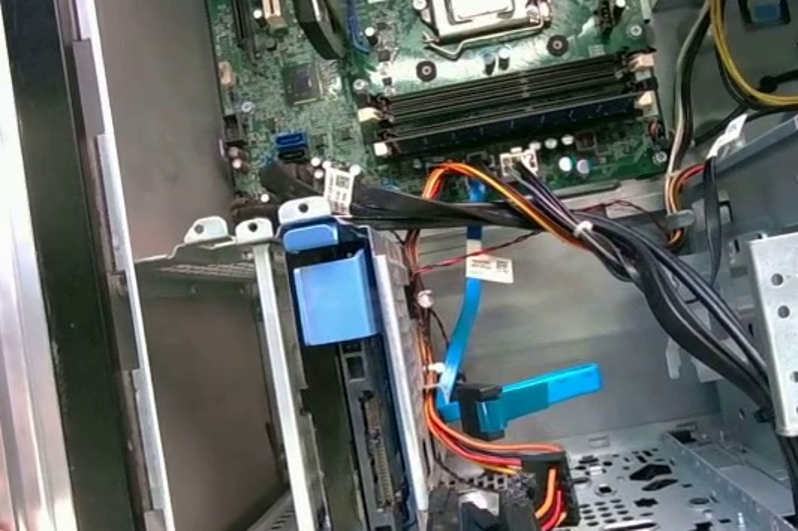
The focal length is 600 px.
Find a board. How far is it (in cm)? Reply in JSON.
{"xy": [283, 88], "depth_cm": 34.0}
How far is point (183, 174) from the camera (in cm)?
28.6
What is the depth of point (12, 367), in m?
0.364
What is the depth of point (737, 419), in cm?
30.4
